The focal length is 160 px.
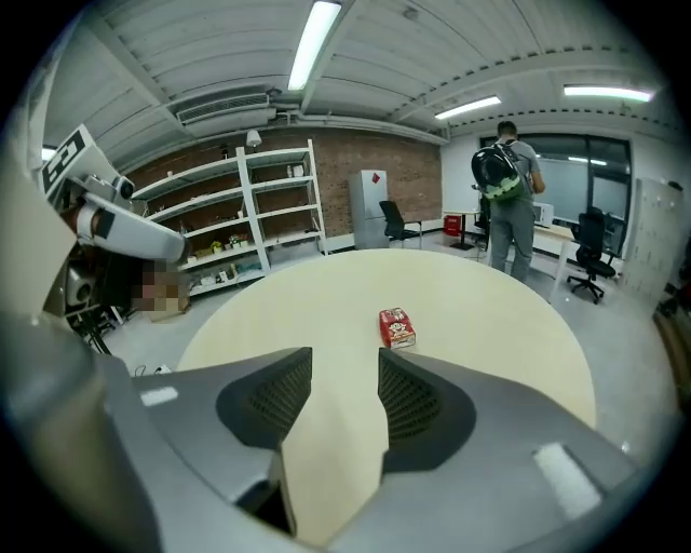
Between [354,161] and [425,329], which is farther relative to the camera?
[354,161]

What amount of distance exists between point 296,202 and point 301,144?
1.104 m

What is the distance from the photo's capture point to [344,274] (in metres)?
0.604

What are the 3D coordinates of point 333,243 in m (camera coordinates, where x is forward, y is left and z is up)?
(3.330, 0.263, 0.521)

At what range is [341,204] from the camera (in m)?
3.162

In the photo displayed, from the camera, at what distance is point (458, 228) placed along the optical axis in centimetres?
366.1

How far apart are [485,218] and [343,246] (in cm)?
324.3

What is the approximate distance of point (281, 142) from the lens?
233.8cm

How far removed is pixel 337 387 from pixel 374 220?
291.6cm

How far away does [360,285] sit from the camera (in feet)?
1.702

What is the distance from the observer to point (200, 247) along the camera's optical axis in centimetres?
222.4

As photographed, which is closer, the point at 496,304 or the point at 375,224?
the point at 496,304

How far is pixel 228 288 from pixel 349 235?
2.488 meters

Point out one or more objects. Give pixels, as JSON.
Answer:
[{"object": "backpack", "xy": [495, 170]}]

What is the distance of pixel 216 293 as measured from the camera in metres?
2.193

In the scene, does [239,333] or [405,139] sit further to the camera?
[405,139]

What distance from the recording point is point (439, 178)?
4.006 metres

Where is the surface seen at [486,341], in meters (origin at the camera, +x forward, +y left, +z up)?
(0.250, -0.280, -0.146)
